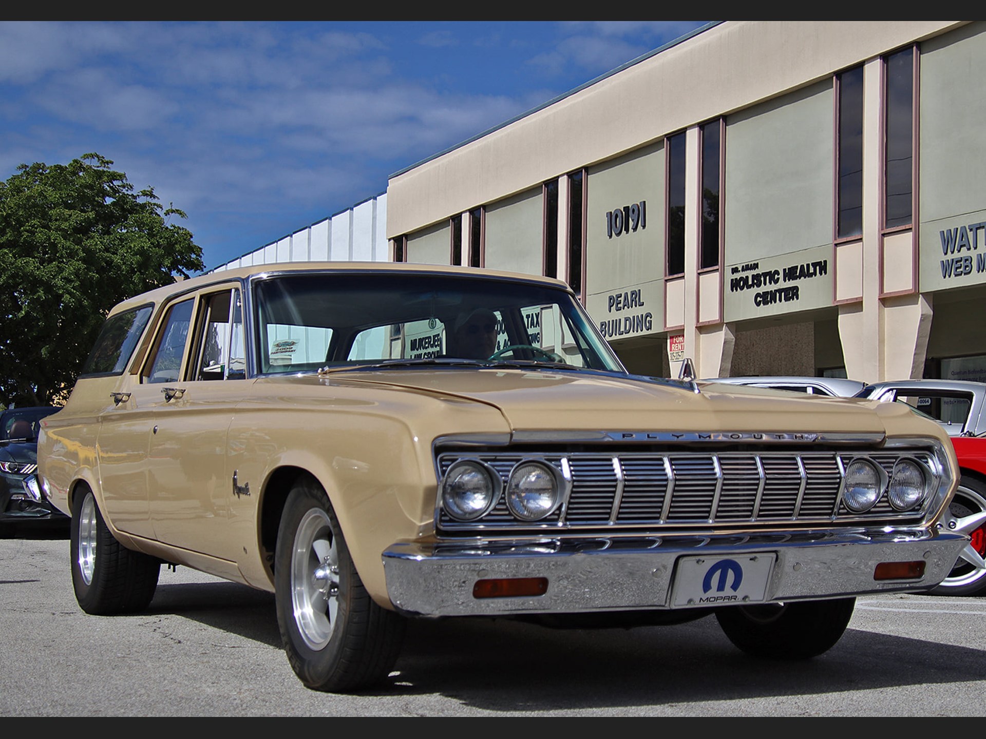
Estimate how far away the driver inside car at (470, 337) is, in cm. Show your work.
Edges: (480, 308), (480, 360)
Real size: about 24.6 cm
Apparent size = 360 - 308 = 52 px
Focal length: about 1180 px
Distance = focal length * real size / apparent size = 1180 * 24.6 / 52 = 558.2 cm
